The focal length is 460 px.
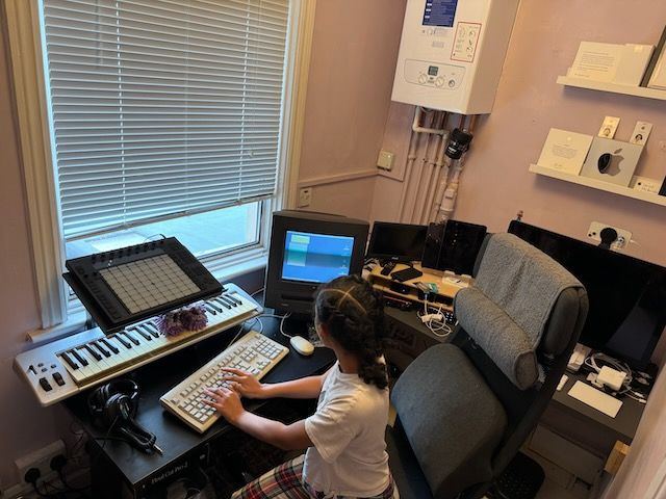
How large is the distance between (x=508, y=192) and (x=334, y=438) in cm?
157

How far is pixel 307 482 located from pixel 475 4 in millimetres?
1839

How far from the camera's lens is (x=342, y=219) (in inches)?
69.7

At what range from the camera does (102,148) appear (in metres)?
1.45

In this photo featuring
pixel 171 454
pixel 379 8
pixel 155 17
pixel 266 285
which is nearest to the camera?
pixel 171 454

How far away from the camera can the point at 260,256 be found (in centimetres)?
215

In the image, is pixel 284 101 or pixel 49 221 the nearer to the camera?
pixel 49 221

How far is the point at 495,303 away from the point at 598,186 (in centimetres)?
97

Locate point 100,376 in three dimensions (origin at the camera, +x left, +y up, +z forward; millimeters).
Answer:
(636, -349, 1259)

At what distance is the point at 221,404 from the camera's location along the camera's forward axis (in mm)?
1286

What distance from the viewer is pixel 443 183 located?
2379 mm

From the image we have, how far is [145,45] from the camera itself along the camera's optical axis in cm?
145

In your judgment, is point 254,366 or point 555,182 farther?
point 555,182

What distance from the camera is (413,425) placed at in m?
1.33

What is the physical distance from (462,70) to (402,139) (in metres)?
0.59

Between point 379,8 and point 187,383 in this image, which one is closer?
point 187,383

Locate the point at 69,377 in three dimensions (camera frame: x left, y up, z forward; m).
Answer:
(0.71, -0.35, 1.25)

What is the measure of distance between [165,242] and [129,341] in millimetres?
371

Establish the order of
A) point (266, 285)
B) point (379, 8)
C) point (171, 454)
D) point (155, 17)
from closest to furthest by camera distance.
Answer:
1. point (171, 454)
2. point (155, 17)
3. point (266, 285)
4. point (379, 8)

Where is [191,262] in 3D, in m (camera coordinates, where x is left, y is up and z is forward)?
(0.48, -0.04, 1.58)

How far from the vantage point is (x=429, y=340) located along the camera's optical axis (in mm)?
1920

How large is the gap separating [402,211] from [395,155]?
0.31 metres

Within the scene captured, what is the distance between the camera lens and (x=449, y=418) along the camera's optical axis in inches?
48.5
